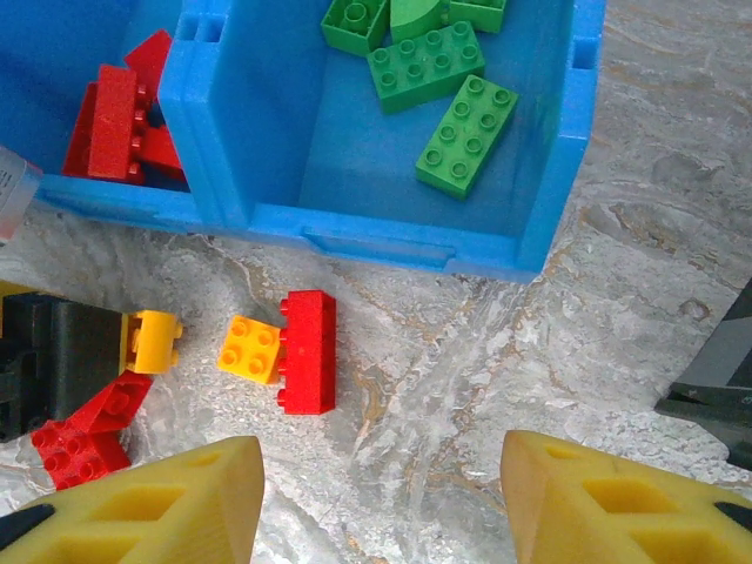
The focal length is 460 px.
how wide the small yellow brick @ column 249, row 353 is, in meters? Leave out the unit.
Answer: 0.032
